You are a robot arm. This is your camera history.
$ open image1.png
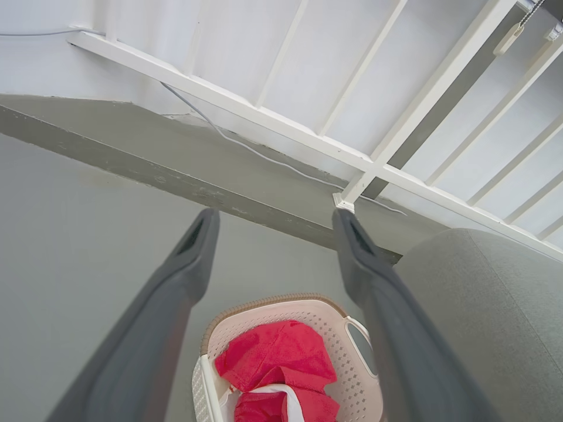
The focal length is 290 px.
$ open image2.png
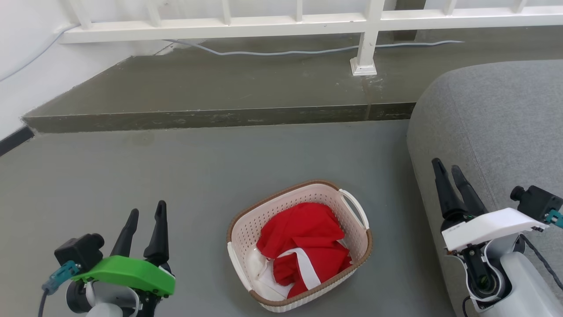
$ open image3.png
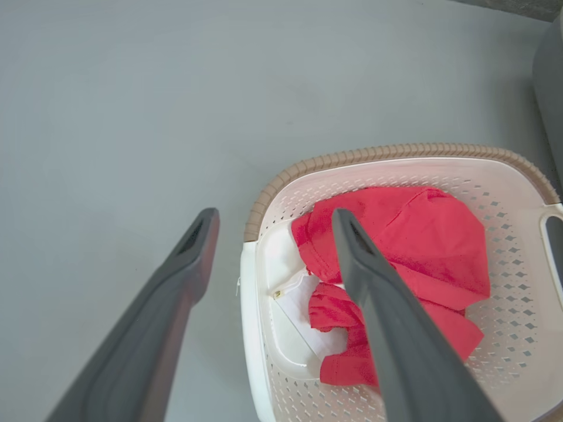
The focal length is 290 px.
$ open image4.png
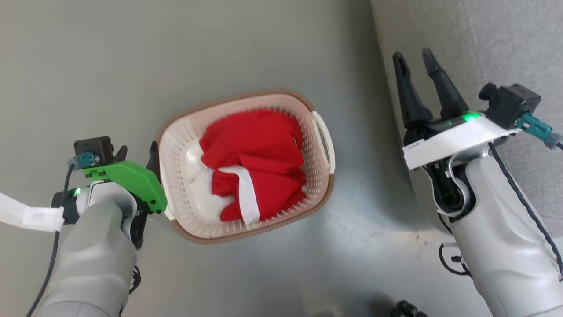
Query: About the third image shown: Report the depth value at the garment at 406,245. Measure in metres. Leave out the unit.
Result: 0.275
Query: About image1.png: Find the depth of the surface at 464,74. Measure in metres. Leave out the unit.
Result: 0.876
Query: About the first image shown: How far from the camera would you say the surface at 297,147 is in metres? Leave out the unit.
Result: 1.071
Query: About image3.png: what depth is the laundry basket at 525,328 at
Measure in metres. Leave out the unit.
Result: 0.277
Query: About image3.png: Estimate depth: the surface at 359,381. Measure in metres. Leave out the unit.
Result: 0.274
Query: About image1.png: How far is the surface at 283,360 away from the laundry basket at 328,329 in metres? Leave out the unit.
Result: 0.117
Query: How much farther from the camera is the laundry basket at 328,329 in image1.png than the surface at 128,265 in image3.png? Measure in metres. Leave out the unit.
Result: 0.255
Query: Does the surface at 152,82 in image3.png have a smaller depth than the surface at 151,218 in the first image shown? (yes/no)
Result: Yes.
